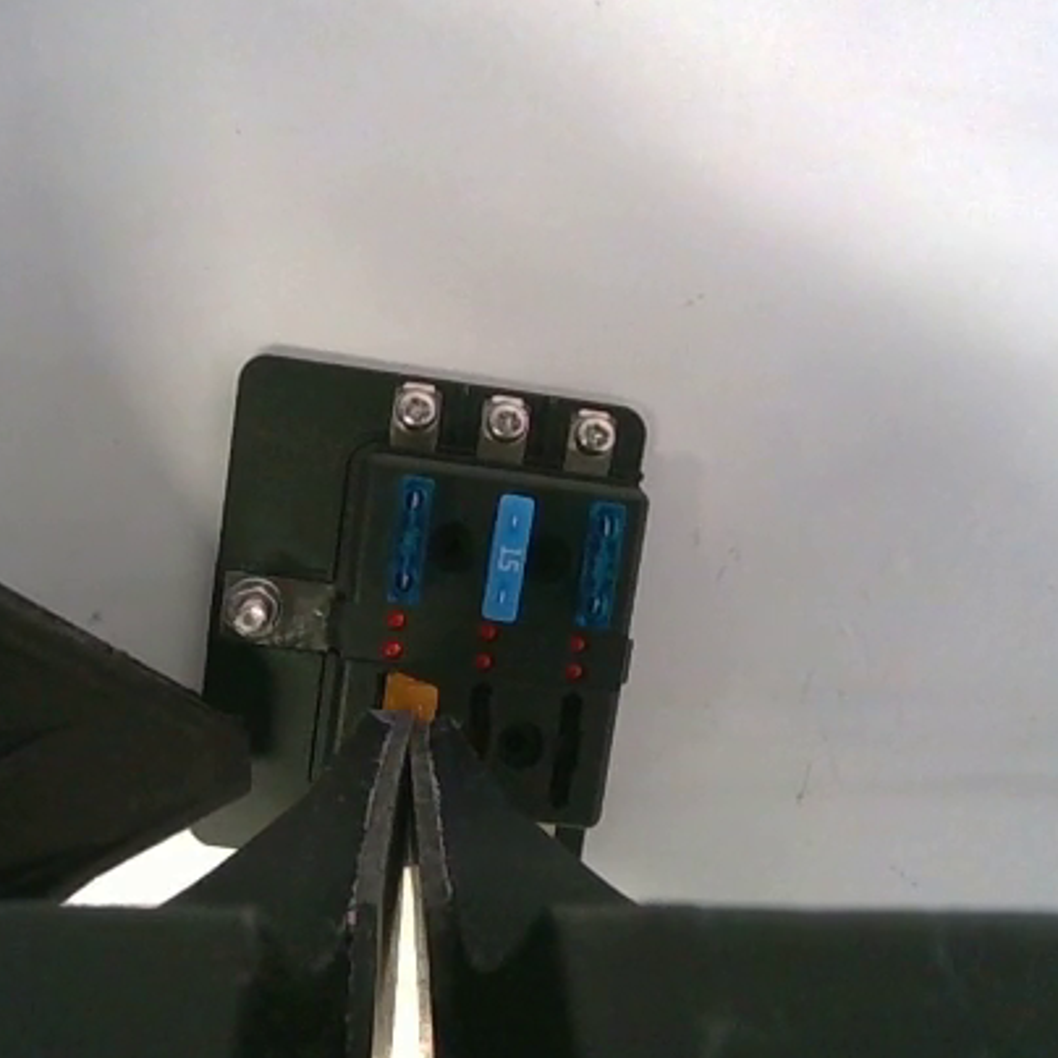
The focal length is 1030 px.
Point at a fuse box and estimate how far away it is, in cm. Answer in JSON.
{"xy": [485, 593], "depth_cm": 16.7}
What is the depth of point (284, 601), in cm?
17.8
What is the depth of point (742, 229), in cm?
18.0
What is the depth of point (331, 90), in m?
0.174
